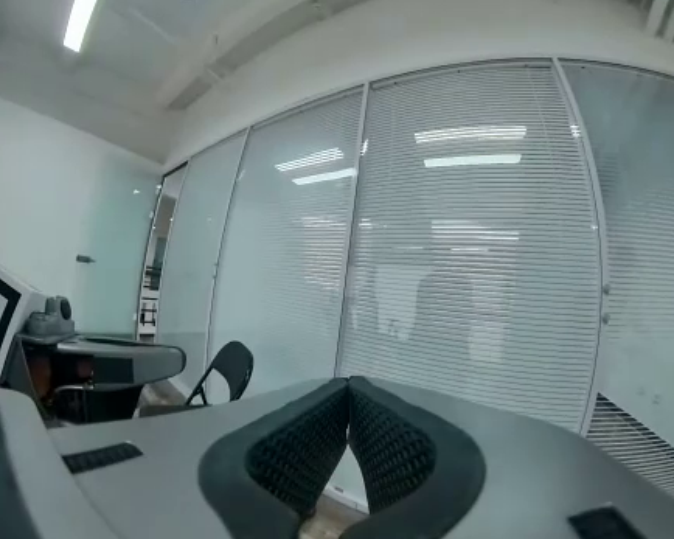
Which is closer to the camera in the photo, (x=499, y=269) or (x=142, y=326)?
(x=499, y=269)

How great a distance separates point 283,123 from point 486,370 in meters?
1.990

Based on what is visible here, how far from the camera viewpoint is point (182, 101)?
283.4 centimetres

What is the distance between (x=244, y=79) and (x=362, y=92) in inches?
69.28

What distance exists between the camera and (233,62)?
7.225ft

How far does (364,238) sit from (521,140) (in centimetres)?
88.1

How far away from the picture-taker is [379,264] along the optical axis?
1088mm

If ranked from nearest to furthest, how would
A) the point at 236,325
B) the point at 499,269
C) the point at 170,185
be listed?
the point at 499,269
the point at 236,325
the point at 170,185

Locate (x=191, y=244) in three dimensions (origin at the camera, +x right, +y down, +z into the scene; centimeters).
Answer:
(-135.7, -22.1, 201.5)

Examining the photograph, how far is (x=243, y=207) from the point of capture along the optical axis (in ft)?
5.470

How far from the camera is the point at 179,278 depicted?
2.072m

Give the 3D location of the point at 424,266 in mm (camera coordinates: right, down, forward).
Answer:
(382, -12, 978)

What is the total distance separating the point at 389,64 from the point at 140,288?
393.1 centimetres

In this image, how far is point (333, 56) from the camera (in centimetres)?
143.7

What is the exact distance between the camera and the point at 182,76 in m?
2.217

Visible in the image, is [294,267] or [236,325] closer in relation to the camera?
[294,267]

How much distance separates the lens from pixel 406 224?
1.042 metres

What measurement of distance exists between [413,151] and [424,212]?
1.108 feet

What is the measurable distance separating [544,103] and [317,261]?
1420 millimetres

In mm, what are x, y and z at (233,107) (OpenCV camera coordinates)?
(-1108, -1675, 2066)

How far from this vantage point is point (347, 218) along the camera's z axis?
1199 millimetres

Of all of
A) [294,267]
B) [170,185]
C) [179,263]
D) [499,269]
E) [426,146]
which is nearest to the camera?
[499,269]

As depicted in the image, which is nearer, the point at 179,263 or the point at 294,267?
the point at 294,267
